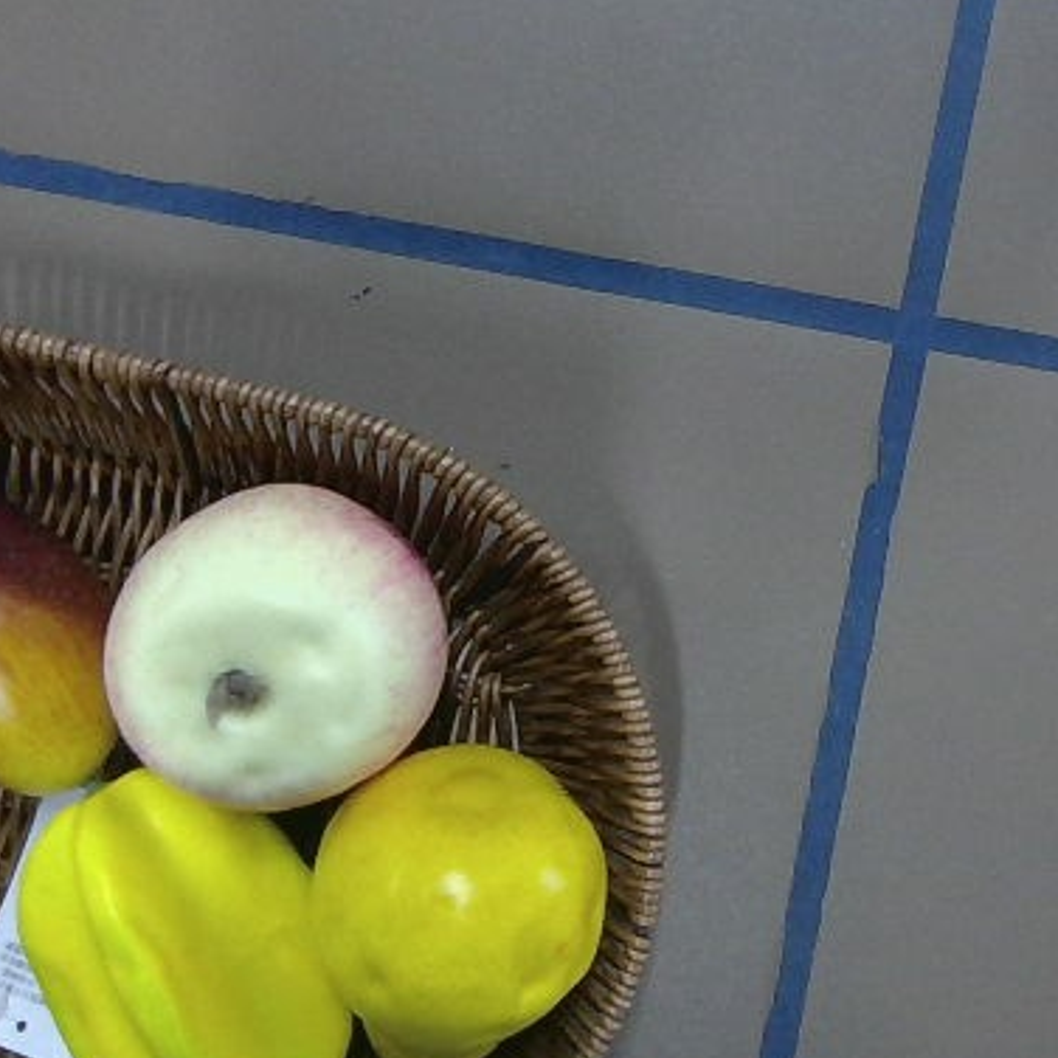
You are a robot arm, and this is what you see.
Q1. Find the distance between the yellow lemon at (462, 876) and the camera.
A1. 11.9 in

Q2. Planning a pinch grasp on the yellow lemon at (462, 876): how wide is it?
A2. 2.7 in

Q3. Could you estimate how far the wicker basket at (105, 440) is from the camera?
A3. 14.3 in

